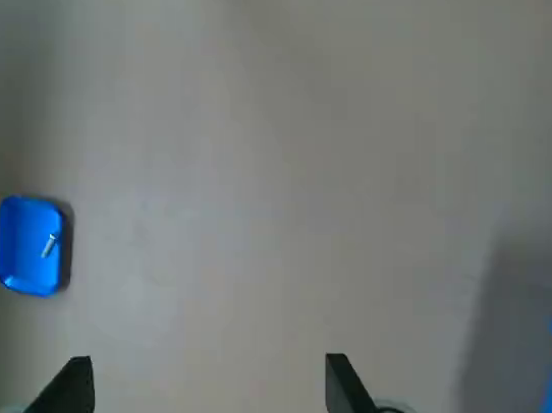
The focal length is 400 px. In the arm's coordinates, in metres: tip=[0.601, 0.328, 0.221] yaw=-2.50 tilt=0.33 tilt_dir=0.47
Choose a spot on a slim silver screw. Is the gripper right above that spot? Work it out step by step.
Slim silver screw: at (51, 243)
Where the gripper would land: (301, 264)
Error right in the image: about -0.273 m
Error up in the image: about 0.013 m
Image right, in the arm's axes = (cos(yaw), sin(yaw)) = (cos(-2.50), sin(-2.50)) = (-0.801, -0.598)
Image up, in the arm's axes = (-sin(yaw), cos(yaw)) = (0.598, -0.801)
Move = error right * image right + error up * image up = -0.273 * (-0.801, -0.598) + 0.013 * (0.598, -0.801) = (0.226, 0.153) m
Goal = tip + move = (0.601, 0.328) + (0.226, 0.153) = (0.827, 0.481) m
Distance to move = sqrt(0.226^2 + 0.153^2) = 0.273 m
Lined up (within 0.02 m)? 0.273 >= 0.02, so no
